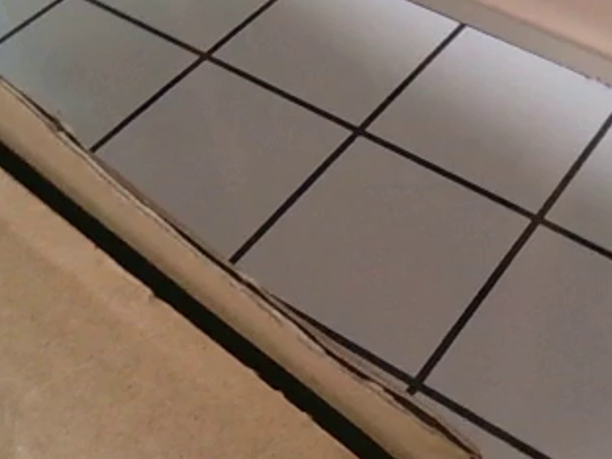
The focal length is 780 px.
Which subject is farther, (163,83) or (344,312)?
(163,83)

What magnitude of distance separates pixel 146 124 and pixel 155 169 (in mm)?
32

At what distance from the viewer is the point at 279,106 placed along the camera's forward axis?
15.92 inches

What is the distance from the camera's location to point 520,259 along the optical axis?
32.9 cm

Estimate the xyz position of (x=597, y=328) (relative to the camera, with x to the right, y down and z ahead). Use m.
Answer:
(0.119, 0.040, 0.304)

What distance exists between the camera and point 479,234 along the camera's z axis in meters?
0.340

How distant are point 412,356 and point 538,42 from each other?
20.6 cm

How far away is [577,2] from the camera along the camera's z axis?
16.38 inches

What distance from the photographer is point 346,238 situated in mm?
348

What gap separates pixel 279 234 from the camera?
0.353 meters

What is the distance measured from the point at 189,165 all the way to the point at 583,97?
198 mm

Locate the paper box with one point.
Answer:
(44, 408)

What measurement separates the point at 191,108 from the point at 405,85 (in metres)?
0.108

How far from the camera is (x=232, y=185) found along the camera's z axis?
0.375m

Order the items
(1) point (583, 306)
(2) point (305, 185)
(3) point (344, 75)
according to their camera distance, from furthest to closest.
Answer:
(3) point (344, 75), (2) point (305, 185), (1) point (583, 306)

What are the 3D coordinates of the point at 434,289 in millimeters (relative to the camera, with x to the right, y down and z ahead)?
(54, 25, 325)

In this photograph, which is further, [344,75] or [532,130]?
[344,75]

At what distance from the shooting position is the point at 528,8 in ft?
1.426
